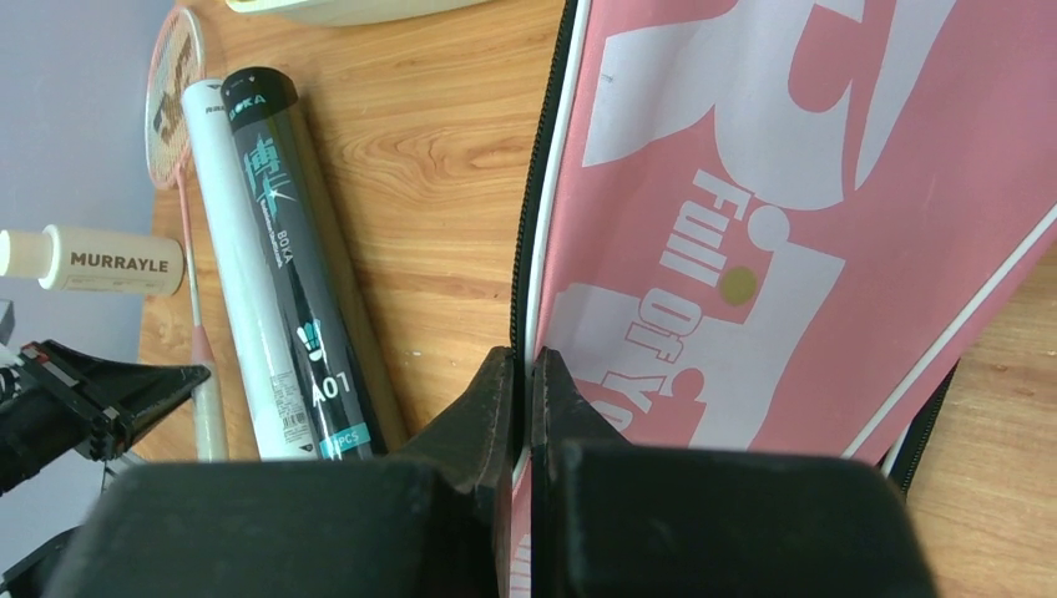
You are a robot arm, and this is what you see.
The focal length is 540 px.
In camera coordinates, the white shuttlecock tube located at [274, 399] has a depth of 41.7 cm.
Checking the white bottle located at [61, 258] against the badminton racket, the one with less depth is the white bottle.
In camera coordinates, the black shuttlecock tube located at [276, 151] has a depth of 44.1 cm.
